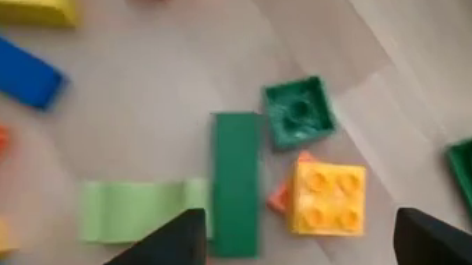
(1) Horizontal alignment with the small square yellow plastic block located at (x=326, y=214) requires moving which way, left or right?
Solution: That's right.
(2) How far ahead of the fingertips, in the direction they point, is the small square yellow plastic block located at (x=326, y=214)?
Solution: The small square yellow plastic block located at (x=326, y=214) is 0.087m ahead.
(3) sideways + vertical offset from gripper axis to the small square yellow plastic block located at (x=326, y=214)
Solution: In the tool frame, pointing the fingers straight at the small square yellow plastic block located at (x=326, y=214) calls for a shift of 0.016m right and 0.041m down.
